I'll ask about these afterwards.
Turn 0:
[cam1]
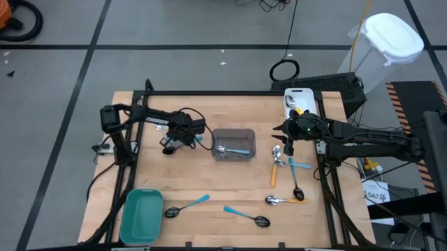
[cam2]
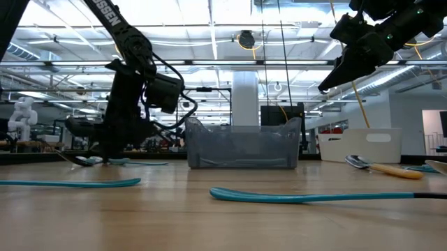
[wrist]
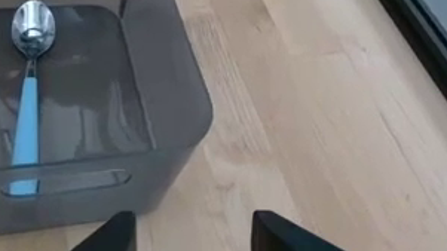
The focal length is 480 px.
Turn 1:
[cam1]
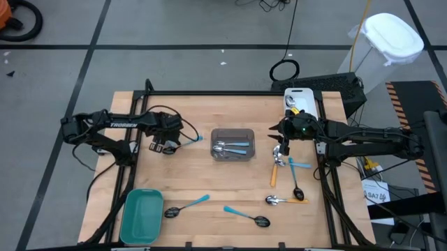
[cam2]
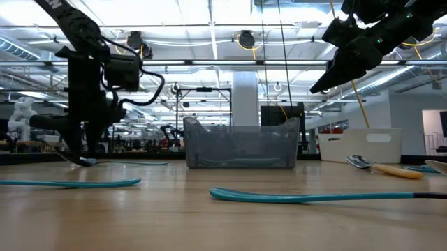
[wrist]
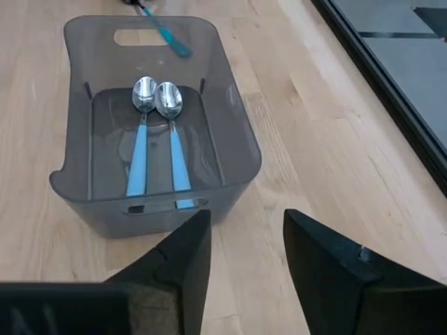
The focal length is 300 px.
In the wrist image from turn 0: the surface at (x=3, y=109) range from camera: 287 mm
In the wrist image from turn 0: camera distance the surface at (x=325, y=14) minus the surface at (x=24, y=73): 121 mm
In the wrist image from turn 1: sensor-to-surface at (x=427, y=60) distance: 2118 mm
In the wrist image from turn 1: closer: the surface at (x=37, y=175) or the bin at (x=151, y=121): the surface at (x=37, y=175)
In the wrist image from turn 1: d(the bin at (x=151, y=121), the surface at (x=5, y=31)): 226 mm
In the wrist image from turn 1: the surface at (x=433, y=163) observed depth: 339 mm
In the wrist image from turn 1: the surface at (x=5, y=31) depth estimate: 361 mm
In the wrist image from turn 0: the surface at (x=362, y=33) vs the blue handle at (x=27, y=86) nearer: the blue handle at (x=27, y=86)
